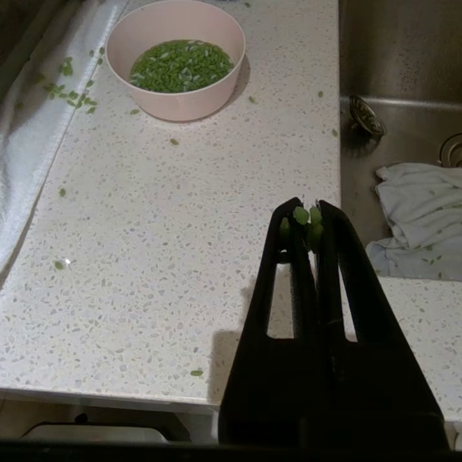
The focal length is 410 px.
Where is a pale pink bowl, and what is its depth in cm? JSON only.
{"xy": [173, 20], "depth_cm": 39.0}
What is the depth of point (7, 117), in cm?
37.5
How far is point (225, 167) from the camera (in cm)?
36.3
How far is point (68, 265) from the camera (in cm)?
32.8
